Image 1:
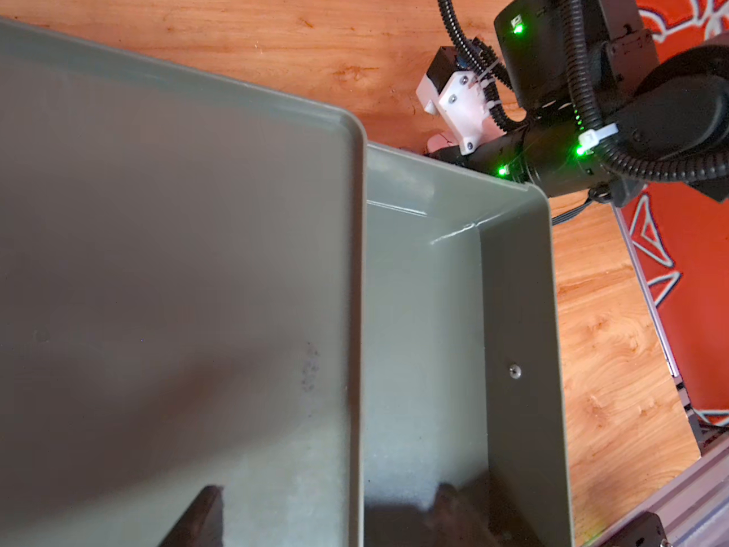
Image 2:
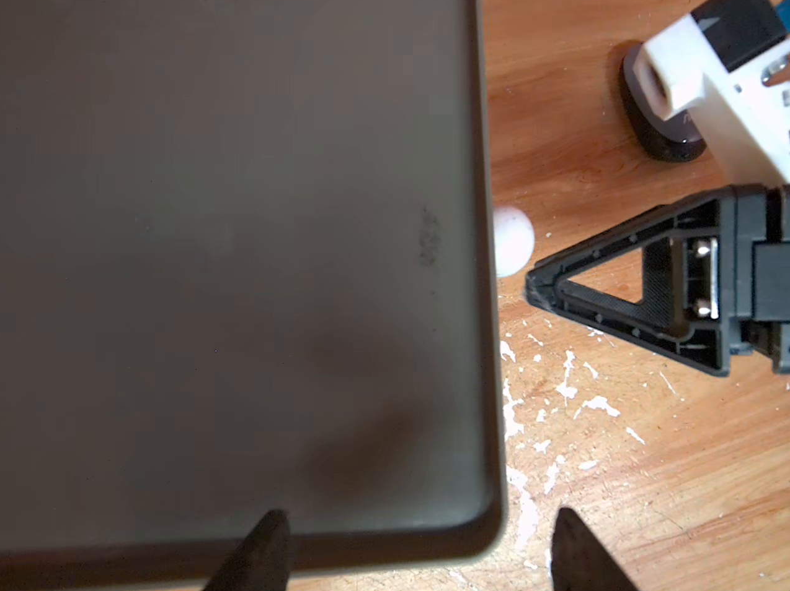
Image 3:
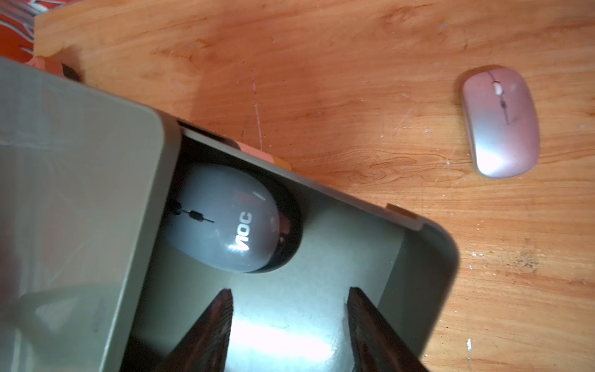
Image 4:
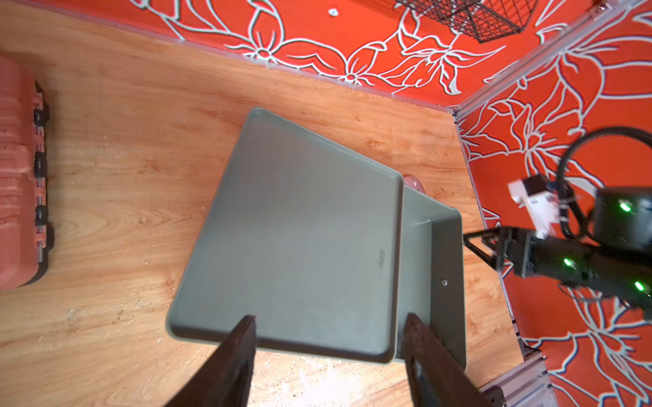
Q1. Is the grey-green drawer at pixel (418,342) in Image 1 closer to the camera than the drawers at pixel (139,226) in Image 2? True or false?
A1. False

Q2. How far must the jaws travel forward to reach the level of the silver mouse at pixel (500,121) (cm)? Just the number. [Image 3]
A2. 16.1

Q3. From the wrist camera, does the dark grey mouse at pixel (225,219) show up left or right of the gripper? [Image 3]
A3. left

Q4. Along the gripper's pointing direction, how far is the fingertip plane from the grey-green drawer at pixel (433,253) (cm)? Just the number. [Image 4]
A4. 22.6

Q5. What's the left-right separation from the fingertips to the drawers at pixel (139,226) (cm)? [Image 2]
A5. left 8.4

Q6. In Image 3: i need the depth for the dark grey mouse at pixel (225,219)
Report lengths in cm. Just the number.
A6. 11.9

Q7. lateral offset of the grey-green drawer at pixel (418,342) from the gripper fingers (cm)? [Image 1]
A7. right 5.7

